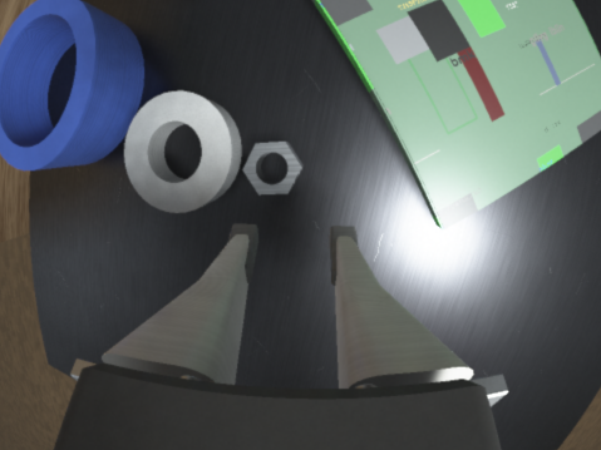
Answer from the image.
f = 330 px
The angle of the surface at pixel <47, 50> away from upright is 0 deg.
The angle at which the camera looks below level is 76 deg.
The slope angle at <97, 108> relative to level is 90 deg.
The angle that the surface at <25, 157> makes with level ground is 0 deg.
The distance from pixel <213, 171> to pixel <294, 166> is 4 centimeters.
